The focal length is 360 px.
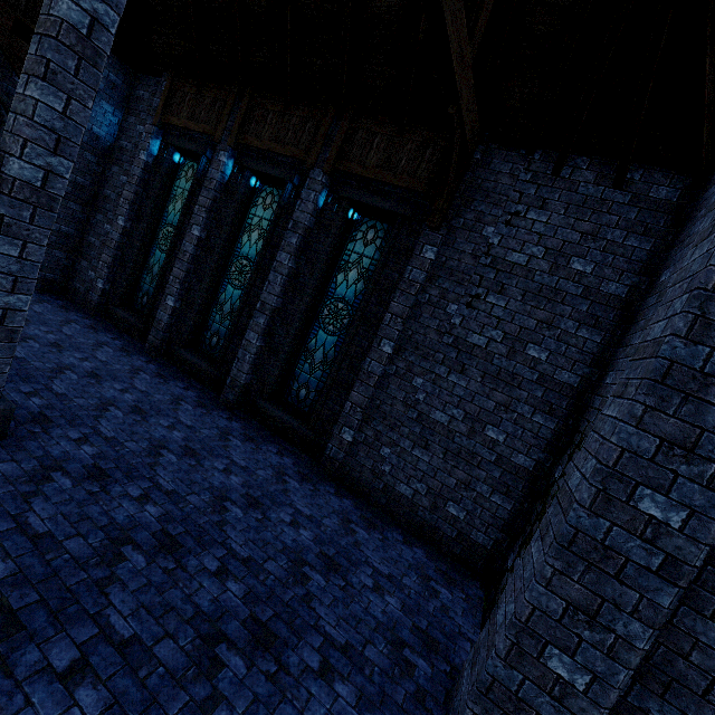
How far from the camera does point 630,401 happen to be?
2850mm

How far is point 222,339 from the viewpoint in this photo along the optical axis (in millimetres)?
9281

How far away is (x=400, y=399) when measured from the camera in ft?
22.6

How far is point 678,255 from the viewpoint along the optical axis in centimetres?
472

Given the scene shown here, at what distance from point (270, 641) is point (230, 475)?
2838mm

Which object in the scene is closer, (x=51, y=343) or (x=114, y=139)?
(x=51, y=343)

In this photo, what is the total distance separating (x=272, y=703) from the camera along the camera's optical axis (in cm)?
307

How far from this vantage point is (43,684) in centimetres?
258

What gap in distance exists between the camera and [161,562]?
3896 millimetres

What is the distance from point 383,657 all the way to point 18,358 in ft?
25.8

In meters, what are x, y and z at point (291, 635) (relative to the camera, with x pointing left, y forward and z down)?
(0.69, 3.73, 2.90)

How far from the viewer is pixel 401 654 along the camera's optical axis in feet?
13.4

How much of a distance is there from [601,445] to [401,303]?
14.6 ft

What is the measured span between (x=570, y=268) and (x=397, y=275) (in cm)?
303

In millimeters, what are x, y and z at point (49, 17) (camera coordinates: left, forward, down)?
(3086, 3584, -3410)

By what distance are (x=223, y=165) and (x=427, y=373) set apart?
285 inches

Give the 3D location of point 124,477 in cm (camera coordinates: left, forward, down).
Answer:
(318, 488, 164)

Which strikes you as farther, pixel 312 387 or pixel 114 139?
pixel 114 139

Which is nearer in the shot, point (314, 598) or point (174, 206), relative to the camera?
point (314, 598)

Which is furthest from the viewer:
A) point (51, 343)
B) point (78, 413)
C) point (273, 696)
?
point (51, 343)

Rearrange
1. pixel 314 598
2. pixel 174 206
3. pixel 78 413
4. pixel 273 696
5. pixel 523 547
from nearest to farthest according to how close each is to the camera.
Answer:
pixel 273 696, pixel 314 598, pixel 523 547, pixel 78 413, pixel 174 206

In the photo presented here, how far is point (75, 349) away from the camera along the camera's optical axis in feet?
26.4

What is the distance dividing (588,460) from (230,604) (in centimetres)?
382
